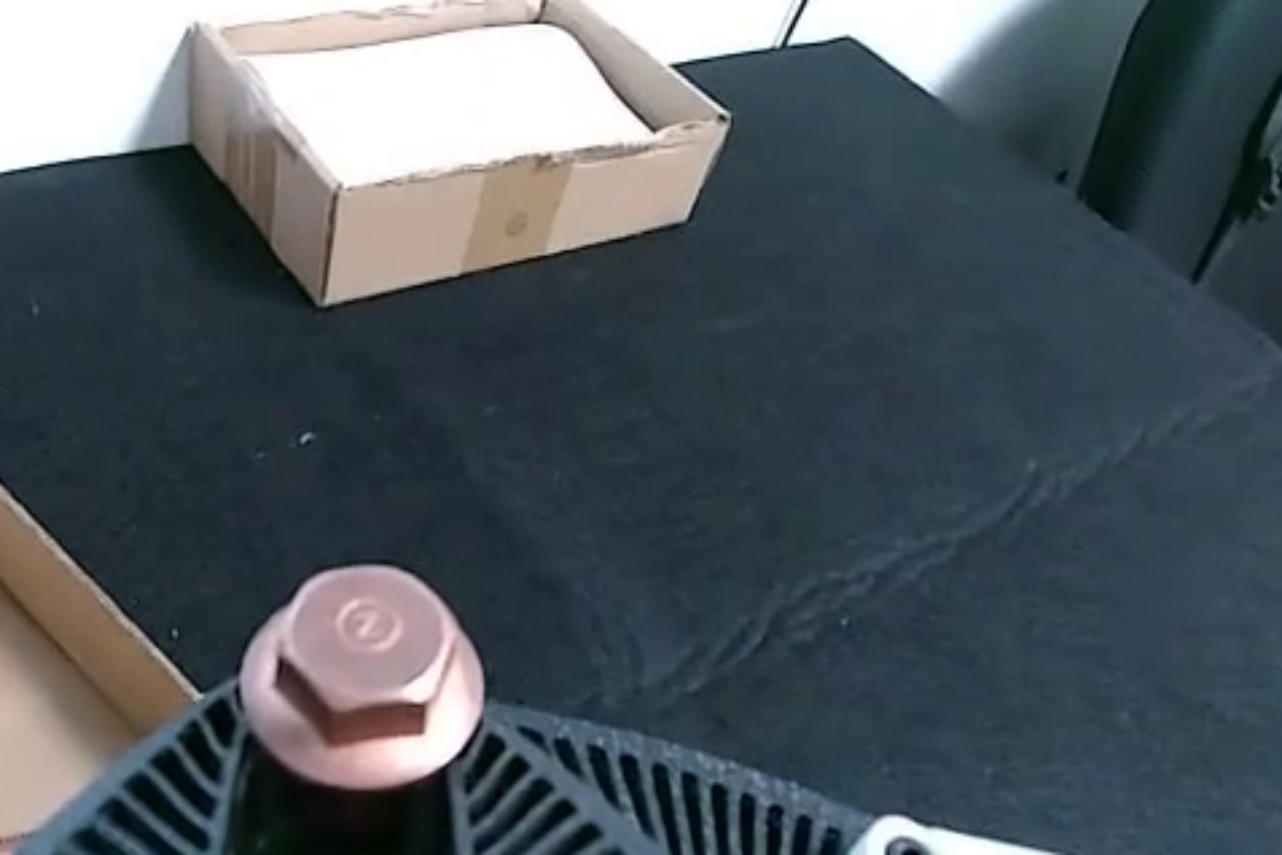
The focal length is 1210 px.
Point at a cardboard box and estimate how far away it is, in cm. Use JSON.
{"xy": [372, 237], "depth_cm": 41.1}
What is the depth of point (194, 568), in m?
0.335
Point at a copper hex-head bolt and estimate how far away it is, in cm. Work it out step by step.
Position in the image: (361, 678)
Edge pixels: (285, 765), (445, 606)
Apparent size = √((445 - 285)² + (765 - 606)²) = 226 px
Physical size ≈ 2.0 cm
Distance = focal length · physical size / apparent size = 1210 · 2.0 / 226 = 10.7 cm
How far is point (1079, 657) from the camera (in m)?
0.371
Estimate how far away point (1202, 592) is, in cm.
40.3
